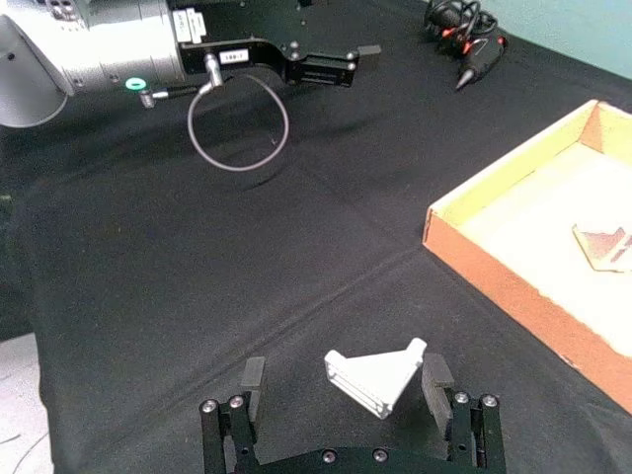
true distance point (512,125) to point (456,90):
7.9 cm.
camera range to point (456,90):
42.4 cm.
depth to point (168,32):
25.9 cm.
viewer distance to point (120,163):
37.8 cm.
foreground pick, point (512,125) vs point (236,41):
Point (236,41).
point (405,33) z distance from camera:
52.1 cm.
